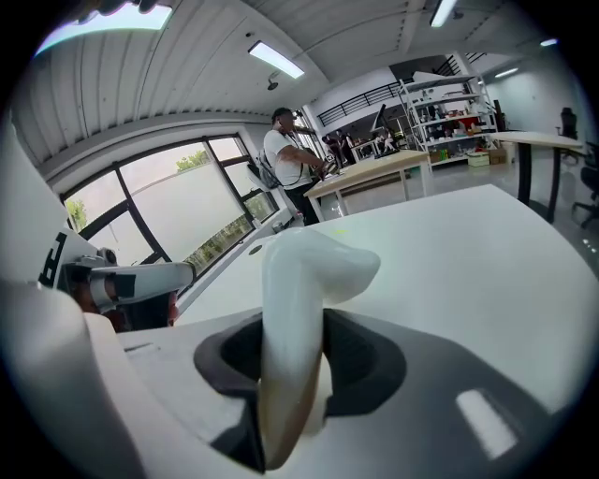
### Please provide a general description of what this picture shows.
A wide-angle view shows a glossy white curved object held by a dark gripper in the foreground, with a person in a white shirt standing at a wooden-topped table and shelving in the background.

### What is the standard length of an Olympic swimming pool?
An Olympic swimming pool is 50 metres long.

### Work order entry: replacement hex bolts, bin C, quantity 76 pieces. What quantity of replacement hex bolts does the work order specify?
The work order specifies 76 pieces.

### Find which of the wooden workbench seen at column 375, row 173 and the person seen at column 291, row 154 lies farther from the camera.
the person

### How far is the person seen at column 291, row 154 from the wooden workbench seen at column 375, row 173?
~2.3 feet

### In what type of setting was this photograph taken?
It was taken indoors, in a bright workshop or laboratory space.

